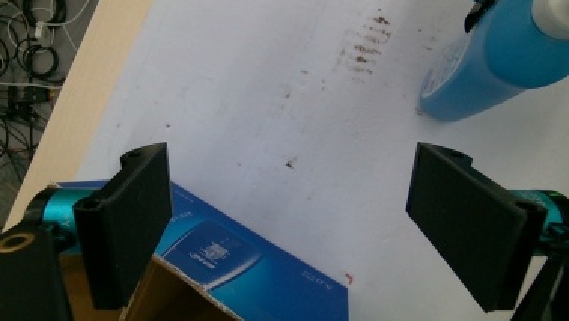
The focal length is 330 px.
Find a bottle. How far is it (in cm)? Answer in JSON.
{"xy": [518, 53], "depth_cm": 17.3}
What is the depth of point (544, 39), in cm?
16.2
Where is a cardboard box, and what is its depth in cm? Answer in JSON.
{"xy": [225, 287], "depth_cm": 22.5}
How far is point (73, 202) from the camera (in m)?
0.078
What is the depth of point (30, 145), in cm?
130.5
